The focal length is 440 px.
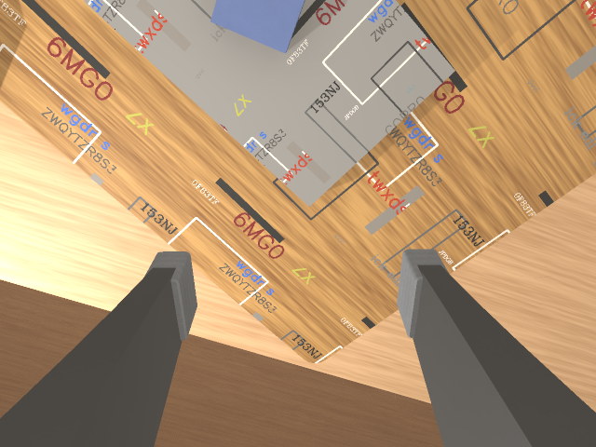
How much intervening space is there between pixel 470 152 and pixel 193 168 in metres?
0.241

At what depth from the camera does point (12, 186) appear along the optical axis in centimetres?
39.8

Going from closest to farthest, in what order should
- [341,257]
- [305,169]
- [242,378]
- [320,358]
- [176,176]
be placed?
[305,169]
[176,176]
[341,257]
[320,358]
[242,378]

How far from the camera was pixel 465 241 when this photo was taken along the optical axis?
1.346ft

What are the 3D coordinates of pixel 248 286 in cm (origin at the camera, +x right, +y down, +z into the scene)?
(-5.0, 6.3, 43.7)

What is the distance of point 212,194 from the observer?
39.6cm

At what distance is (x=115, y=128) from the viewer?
373 mm

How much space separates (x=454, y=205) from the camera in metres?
0.395

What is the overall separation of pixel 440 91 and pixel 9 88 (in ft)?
1.159

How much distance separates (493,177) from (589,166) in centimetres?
8.1

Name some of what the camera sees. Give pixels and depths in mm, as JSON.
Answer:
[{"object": "block", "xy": [260, 20], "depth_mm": 297}, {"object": "book", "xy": [297, 91], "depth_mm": 336}]

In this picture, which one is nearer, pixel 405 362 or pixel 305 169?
pixel 305 169

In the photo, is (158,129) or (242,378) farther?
(242,378)

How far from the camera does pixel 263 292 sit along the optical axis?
0.440 meters

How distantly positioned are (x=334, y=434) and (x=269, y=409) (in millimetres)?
246

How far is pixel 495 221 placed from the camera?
0.401 m

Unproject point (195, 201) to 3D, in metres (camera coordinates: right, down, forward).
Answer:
(-0.094, -0.020, 0.400)

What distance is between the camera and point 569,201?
391 mm
